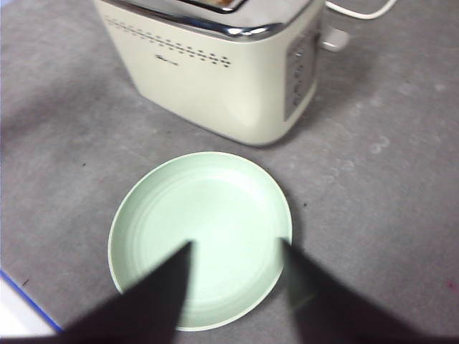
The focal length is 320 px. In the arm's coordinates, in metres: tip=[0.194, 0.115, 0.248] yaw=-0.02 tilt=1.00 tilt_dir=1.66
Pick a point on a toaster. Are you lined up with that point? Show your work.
Toaster: pixel (228, 64)
Where the gripper would land if it went straight down: (274, 341)
Gap right in the picture ≈ -0.020 m
Gap up in the picture ≈ 0.212 m
Picture right, in the arm's axes = (cos(yaw), sin(yaw)) = (cos(-0.02), sin(-0.02)) = (1.000, -0.020)
Picture up, in the arm's axes = (-sin(yaw), cos(yaw)) = (0.020, 1.000)
Move = gap right × picture right + gap up × picture up = -0.020 × (1.000, -0.020) + 0.212 × (0.020, 1.000) = (-0.016, 0.212) m
Goal = tip + move = (0.194, 0.115) + (-0.016, 0.212) = (0.178, 0.327) m
Length of the move = √((-0.016)² + 0.212²) = 0.213 m
Lined up (within 0.02 m)? 0.213 ≥ 0.02, so no
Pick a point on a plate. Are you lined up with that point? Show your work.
Plate: pixel (216, 200)
Where the gripper would land if it went straight down: (274, 341)
Gap right in the picture ≈ -0.059 m
Gap up in the picture ≈ 0.149 m
Picture right, in the arm's axes = (cos(yaw), sin(yaw)) = (cos(-0.02), sin(-0.02)) = (1.000, -0.020)
Picture up, in the arm's axes = (-sin(yaw), cos(yaw)) = (0.020, 1.000)
Move = gap right × picture right + gap up × picture up = -0.059 × (1.000, -0.020) + 0.149 × (0.020, 1.000) = (-0.056, 0.150) m
Goal = tip + move = (0.194, 0.115) + (-0.056, 0.150) = (0.138, 0.265) m
Length of the move = √((-0.056)² + 0.150²) = 0.160 m
Lined up (within 0.02 m)? 0.160 ≥ 0.02, so no
